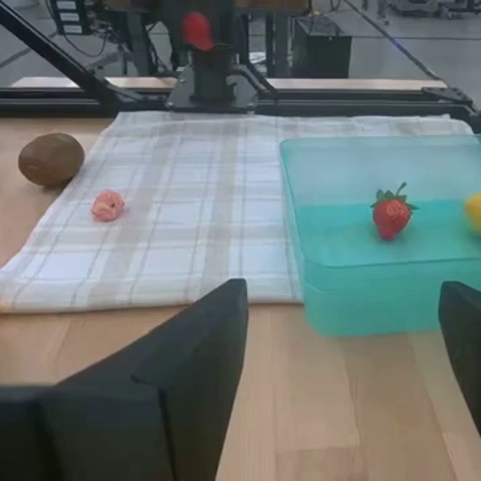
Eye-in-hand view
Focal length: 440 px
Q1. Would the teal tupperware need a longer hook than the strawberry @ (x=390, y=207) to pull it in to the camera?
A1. No

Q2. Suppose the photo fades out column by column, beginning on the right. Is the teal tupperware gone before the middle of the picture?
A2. Yes

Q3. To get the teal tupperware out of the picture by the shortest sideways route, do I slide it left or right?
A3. Right

